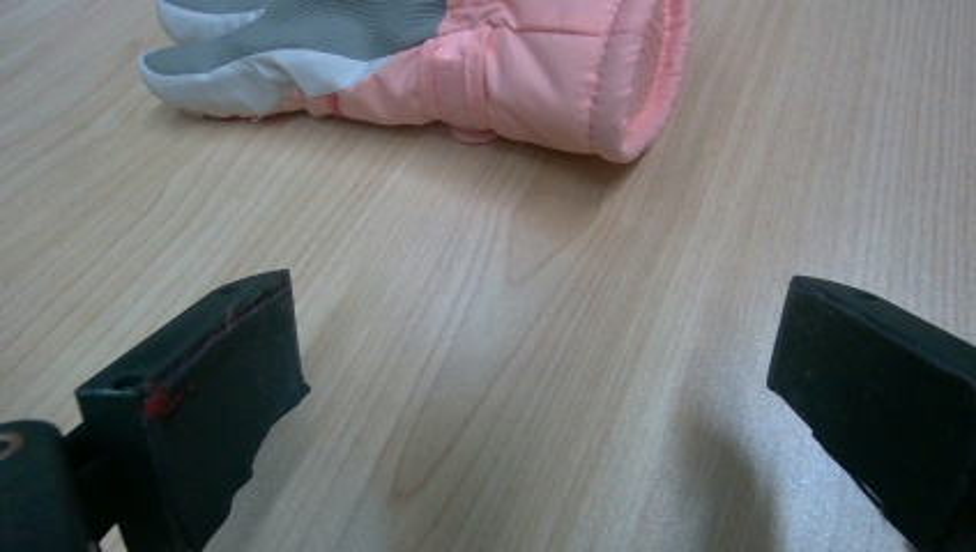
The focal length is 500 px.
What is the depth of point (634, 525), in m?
0.10
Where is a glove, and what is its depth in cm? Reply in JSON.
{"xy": [546, 74], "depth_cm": 13.1}
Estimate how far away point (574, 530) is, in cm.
10.0
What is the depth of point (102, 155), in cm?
19.0
